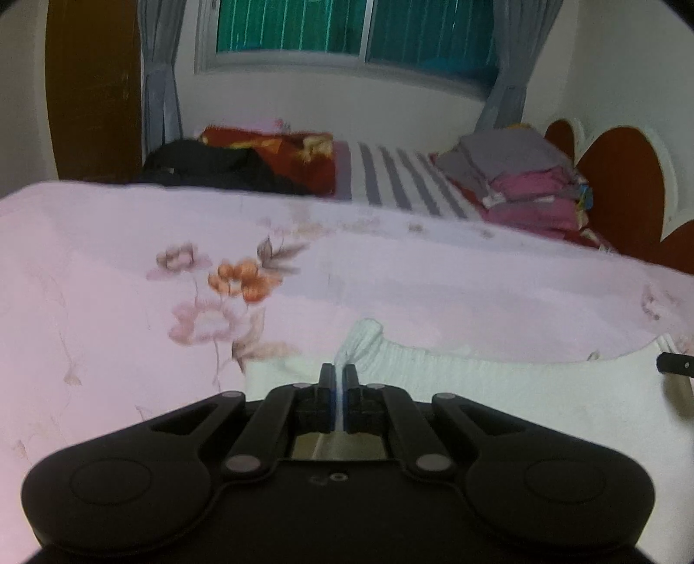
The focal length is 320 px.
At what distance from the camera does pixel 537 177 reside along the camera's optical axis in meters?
1.072

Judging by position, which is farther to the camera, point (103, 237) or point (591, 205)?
point (591, 205)

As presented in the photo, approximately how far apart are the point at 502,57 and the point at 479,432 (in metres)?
1.912

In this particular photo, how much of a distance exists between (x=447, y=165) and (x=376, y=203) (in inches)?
25.67

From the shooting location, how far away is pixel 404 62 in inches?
54.15

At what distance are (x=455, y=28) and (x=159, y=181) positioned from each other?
1666 millimetres

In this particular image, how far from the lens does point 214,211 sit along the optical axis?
0.324 meters

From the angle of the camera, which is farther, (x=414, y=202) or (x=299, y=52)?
(x=299, y=52)

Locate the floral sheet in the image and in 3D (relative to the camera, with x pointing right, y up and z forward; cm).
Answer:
(109, 282), at (-19.5, 0.9, 22.0)

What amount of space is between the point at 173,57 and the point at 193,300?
1727 millimetres

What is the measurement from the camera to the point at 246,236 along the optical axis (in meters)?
0.292

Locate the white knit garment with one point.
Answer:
(434, 369)

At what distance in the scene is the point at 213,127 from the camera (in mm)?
1197

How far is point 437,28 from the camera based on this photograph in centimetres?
123.2

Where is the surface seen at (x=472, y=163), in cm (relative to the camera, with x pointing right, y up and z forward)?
(60.1, 59.1, 129.1)

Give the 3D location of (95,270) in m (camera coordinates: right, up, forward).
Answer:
(-0.220, 0.021, 0.228)

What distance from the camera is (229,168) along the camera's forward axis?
0.865 m

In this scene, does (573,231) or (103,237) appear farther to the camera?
(573,231)

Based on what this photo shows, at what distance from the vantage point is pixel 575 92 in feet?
3.902
